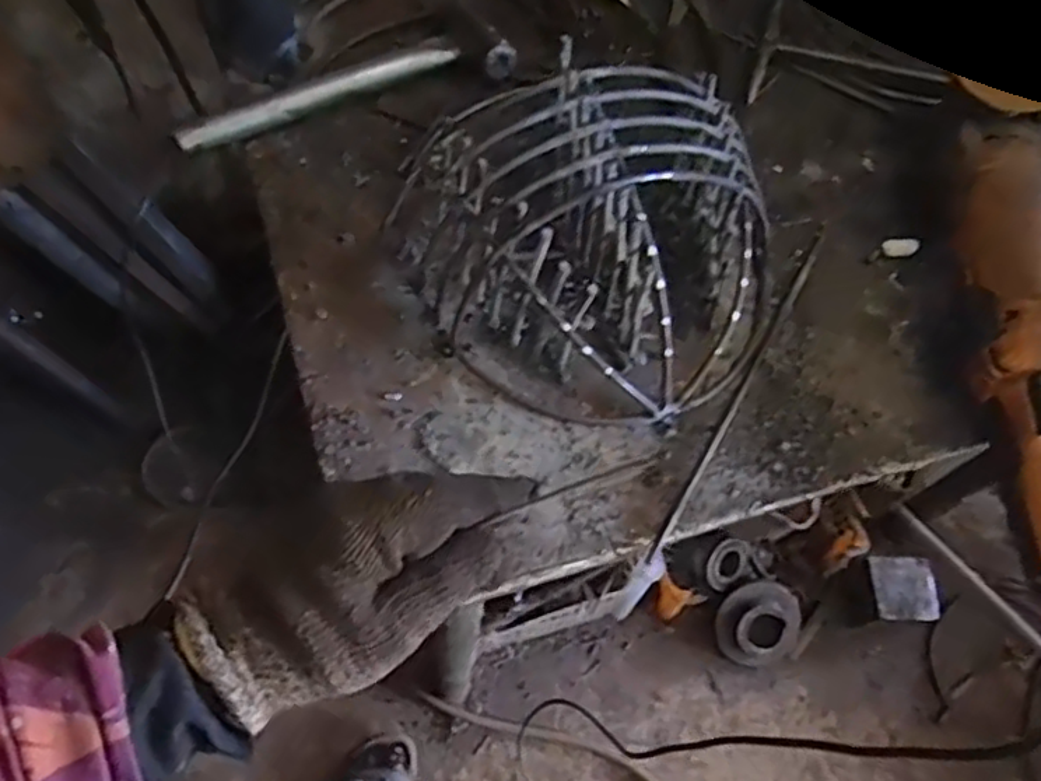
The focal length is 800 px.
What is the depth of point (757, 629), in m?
1.260
